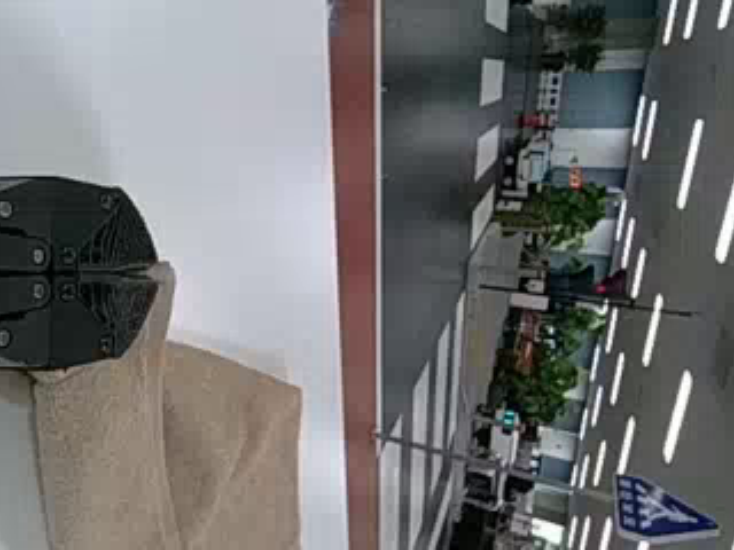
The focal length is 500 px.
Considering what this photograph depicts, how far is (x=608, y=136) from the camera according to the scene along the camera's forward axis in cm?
1424.8

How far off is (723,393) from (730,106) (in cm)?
334.5

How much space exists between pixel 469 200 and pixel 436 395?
2388mm

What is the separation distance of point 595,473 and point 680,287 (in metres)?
7.340

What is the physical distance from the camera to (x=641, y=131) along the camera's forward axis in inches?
490.99

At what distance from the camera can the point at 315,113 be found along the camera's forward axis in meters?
0.479

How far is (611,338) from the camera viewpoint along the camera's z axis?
41.784 ft

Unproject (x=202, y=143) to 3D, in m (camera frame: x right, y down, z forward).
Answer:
(-0.116, -0.093, 0.341)

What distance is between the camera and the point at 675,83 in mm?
9411

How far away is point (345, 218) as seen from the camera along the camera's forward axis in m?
2.806

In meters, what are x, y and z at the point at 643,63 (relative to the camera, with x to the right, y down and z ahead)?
(7.089, -5.492, 13.408)

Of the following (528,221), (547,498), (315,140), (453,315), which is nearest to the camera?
(315,140)

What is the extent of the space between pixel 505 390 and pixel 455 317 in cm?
514.7

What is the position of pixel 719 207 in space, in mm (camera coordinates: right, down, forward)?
(4024, -781, 6058)

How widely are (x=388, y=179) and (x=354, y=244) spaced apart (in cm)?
63.7

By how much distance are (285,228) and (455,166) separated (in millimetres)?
5006

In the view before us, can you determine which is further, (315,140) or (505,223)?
(505,223)

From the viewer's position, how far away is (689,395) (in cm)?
621.2

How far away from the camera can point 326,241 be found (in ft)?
1.768

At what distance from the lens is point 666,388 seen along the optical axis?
7.279 m

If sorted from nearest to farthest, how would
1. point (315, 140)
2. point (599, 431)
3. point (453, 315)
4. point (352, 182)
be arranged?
point (315, 140), point (352, 182), point (453, 315), point (599, 431)

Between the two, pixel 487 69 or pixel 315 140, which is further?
pixel 487 69
